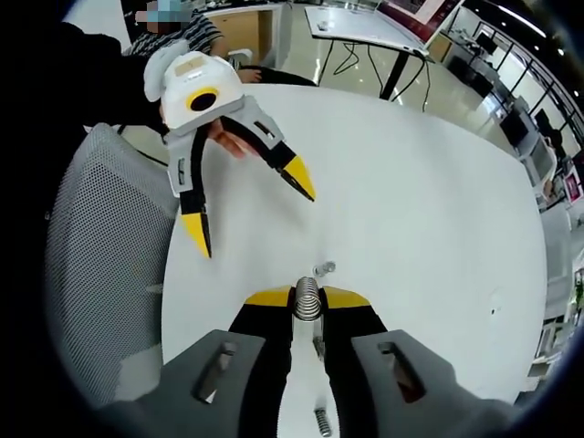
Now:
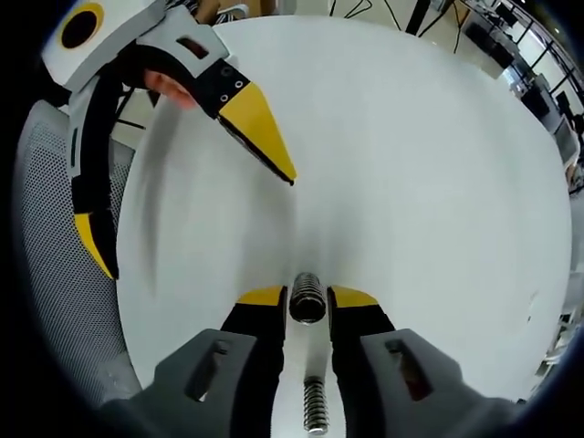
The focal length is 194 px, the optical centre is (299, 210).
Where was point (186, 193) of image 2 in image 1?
[232, 226]
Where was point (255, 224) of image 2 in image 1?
[278, 245]
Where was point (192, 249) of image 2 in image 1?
[238, 259]
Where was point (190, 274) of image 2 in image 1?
[235, 274]
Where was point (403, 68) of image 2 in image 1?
[372, 137]
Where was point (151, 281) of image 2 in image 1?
[203, 281]
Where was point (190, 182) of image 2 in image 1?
[234, 218]
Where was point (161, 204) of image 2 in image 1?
[211, 231]
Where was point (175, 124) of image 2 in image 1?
[216, 176]
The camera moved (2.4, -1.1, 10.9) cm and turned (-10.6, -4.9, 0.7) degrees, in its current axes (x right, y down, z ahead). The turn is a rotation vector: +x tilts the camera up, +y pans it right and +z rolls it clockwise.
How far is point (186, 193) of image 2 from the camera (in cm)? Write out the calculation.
In image 1: (232, 226)
Lens distortion: too large to triangulate
Depth by eye ≈ 13.7 cm
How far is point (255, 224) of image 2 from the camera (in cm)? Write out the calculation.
In image 1: (278, 245)
Lens distortion: small
With the camera's turn undone = (278, 245) rotated by (10.6, 4.9, -0.7) degrees = (295, 209)
Shift in x = 295 - 255 = 40 px
Pixels from centre = 295 - 299 = -4 px
Depth = (focal length × move right - pixels from centre × move ahead) / shift = (194 × 2.4 - (-4) × 10.9) / 40 = (465.6 - (-43.6)) / 40 = 509.2 / 40 = 12.7 cm
